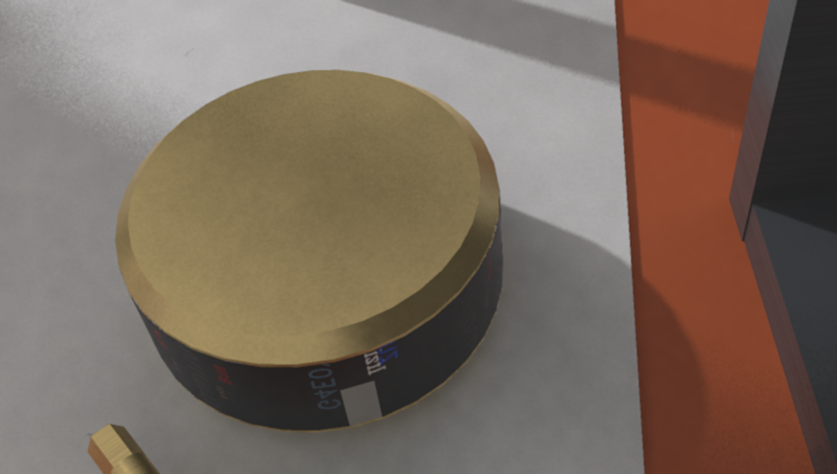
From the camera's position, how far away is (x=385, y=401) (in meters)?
0.23

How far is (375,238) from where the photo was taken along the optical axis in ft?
0.73

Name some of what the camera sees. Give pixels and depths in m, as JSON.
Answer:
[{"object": "can", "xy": [315, 249], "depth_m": 0.223}]

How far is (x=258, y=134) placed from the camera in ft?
0.81

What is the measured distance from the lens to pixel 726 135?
0.28 metres

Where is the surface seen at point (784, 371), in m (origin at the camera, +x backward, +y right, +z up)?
(-0.237, 0.081, -0.030)

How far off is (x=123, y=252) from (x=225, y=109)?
0.144ft

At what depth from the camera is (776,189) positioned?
247 millimetres

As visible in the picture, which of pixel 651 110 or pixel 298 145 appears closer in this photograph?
pixel 298 145

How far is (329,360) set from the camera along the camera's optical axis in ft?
0.69

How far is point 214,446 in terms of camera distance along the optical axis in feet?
0.77

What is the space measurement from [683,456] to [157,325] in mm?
113

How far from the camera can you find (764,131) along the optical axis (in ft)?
0.77

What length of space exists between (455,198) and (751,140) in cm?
7.1

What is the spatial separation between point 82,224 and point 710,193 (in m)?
0.16

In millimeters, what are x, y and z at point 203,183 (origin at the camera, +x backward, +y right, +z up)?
(-238, -47, 12)

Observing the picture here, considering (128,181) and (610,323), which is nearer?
(610,323)

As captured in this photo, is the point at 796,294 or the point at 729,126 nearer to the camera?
the point at 796,294
